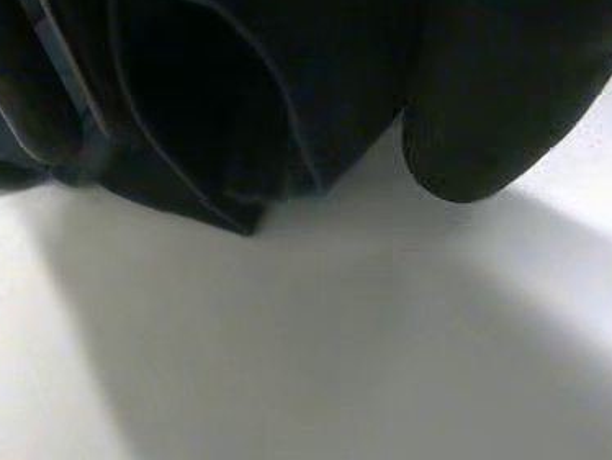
* **the spot at pixel (517,295) range from camera:** 198 mm.
* **viewer distance to the spot at pixel (136,388):** 209 mm.
* **camera range to the spot at pixel (578,275):** 198 mm.
* **distance from camera to the spot at pixel (390,428):** 185 mm.
* **the spot at pixel (69,447) camera distance:** 203 mm.
